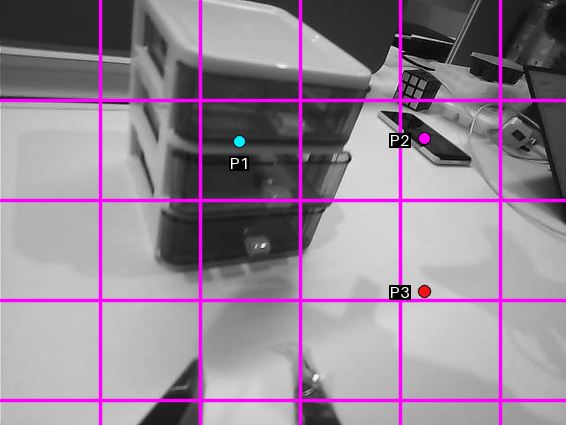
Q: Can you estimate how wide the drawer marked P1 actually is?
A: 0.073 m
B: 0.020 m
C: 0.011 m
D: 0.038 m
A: D
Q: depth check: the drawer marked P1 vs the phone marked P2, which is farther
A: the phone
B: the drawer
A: A
